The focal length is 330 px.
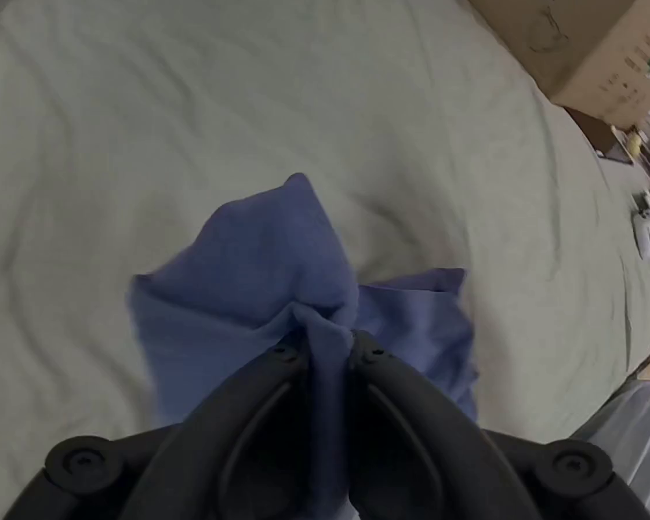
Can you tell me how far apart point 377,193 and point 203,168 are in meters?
0.187

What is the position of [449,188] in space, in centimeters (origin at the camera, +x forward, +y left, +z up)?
(38.6, -15.6, 8.5)

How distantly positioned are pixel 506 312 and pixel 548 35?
73.9 centimetres

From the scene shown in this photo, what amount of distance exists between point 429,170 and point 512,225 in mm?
137

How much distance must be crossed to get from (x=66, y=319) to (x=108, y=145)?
0.184 metres

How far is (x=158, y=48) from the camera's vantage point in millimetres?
353

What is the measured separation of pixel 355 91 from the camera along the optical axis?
1.347ft

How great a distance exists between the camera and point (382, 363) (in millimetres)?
91

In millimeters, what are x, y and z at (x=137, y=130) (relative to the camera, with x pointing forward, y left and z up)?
(301, 206, 132)

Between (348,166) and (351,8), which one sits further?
(351,8)

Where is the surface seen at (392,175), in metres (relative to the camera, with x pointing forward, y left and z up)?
(0.368, -0.078, 0.096)

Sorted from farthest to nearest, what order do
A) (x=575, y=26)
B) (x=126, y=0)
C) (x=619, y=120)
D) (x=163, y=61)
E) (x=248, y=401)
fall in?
(x=619, y=120)
(x=575, y=26)
(x=126, y=0)
(x=163, y=61)
(x=248, y=401)

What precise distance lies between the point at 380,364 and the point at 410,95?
460 millimetres

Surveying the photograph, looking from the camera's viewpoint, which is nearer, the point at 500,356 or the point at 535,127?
the point at 500,356

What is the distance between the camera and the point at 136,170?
286mm

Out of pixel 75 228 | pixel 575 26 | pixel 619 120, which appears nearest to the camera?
pixel 75 228

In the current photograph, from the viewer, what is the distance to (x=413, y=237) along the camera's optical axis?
34.4 centimetres

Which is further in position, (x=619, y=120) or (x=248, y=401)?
(x=619, y=120)

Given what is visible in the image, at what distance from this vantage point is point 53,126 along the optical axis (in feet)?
0.893

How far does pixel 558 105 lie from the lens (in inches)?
24.32

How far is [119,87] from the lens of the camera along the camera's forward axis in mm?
314

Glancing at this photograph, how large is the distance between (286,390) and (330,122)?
35.5 centimetres

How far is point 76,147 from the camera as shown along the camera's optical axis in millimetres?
274
